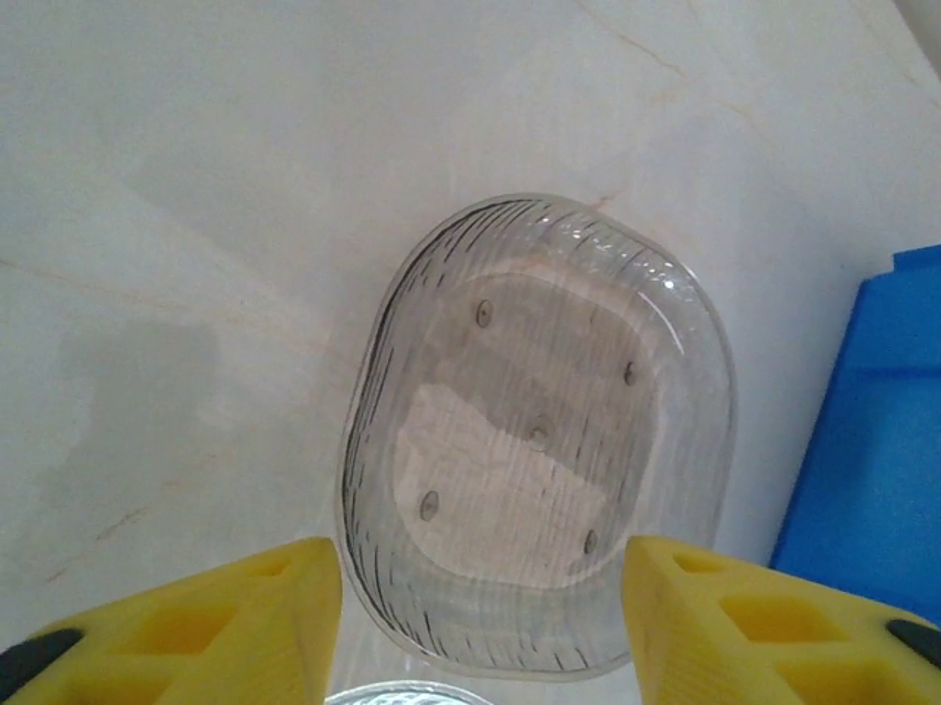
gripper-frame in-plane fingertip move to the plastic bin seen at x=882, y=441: 6.6 inches to the right and 2.5 inches down
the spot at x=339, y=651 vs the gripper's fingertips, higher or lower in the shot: lower
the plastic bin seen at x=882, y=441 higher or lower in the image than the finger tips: higher
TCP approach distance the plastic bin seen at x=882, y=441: 5.1 inches
